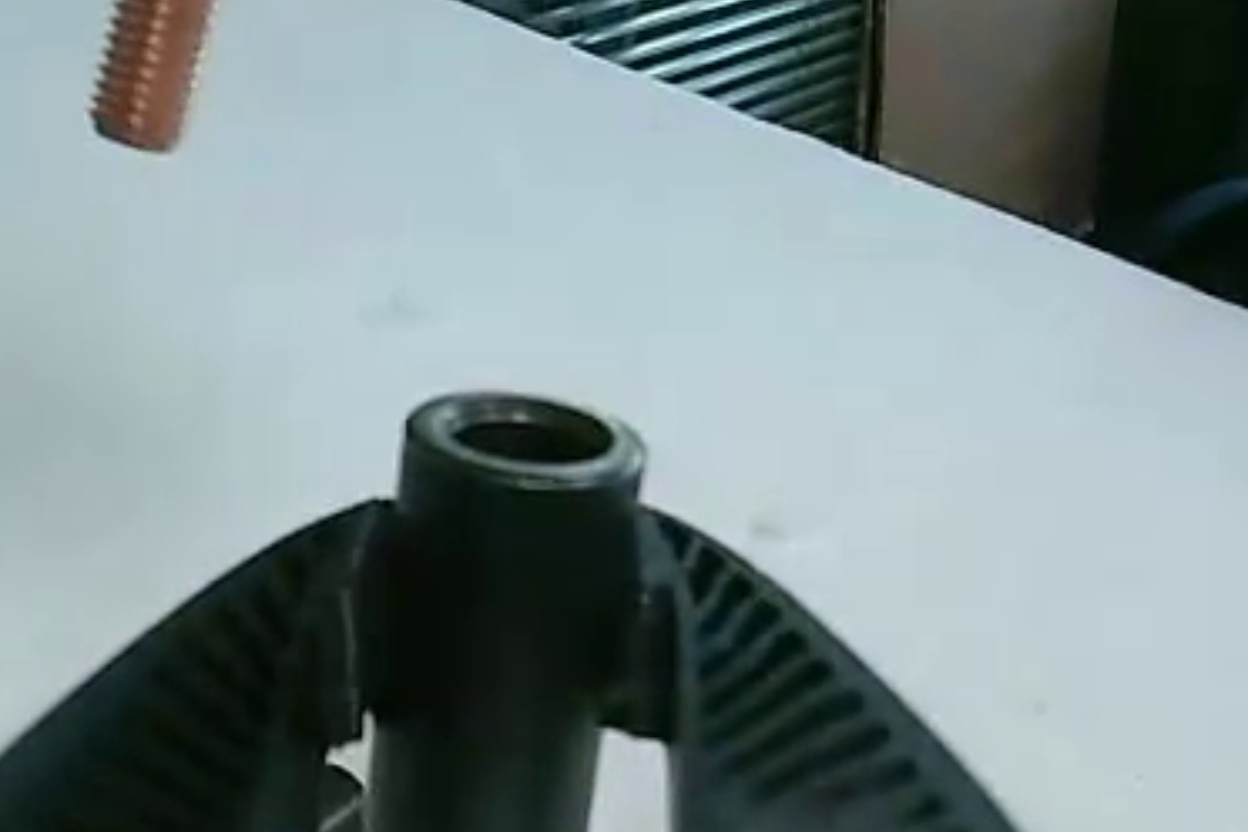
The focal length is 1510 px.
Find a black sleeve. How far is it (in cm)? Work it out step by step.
Location: (504, 629)
Edge pixels: (367, 608), (627, 676)
Apparent size = sqrt((627 - 367)^2 + (676 - 608)^2) = 269 px
Actual size: about 2.2 cm
Depth = focal length * actual size / apparent size = 1510 * 2.2 / 269 = 12.3 cm
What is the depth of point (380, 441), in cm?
37.6
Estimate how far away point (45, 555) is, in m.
0.33
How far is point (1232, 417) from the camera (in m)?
0.42
